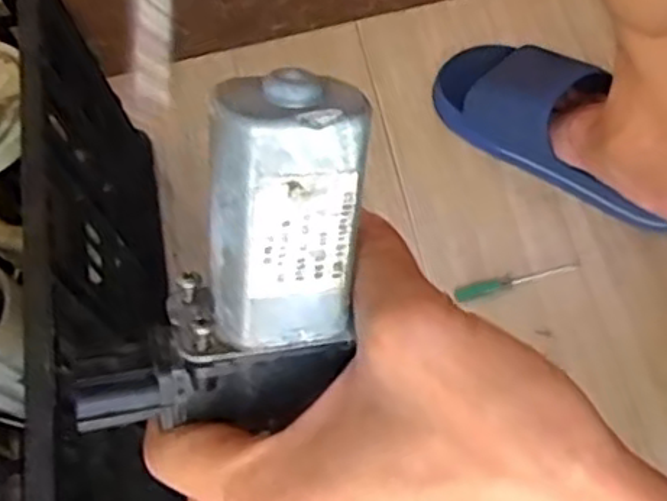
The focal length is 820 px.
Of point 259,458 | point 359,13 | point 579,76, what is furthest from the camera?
point 359,13

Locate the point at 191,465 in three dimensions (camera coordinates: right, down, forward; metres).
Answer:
(-0.037, 0.056, 0.219)

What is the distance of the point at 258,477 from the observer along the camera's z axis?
0.209 m

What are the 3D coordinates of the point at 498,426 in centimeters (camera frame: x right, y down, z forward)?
(4.0, 4.2, 19.4)

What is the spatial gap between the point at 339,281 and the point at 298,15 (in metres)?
0.724

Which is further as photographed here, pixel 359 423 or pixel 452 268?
pixel 452 268

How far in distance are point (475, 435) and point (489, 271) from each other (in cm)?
55.7

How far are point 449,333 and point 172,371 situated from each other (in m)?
0.073

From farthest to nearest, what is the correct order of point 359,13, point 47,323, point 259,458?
point 359,13 → point 47,323 → point 259,458

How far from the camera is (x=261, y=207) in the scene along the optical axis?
193 millimetres

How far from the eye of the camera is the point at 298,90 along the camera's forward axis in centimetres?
18.8

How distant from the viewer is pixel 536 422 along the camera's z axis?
194 mm

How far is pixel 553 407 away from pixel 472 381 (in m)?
0.021

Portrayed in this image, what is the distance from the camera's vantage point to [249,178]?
18.8 cm

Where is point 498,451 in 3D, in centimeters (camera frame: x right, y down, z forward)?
(3.9, 4.8, 19.3)

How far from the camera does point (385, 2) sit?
89.1 cm

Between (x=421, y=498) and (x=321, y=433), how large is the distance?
1.18 inches

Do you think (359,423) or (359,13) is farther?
(359,13)

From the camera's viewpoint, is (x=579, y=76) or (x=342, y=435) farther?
(x=579, y=76)

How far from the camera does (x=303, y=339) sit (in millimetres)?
219

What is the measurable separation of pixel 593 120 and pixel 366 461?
0.532m

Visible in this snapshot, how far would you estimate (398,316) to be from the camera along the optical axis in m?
0.204

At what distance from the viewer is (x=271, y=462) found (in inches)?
8.24
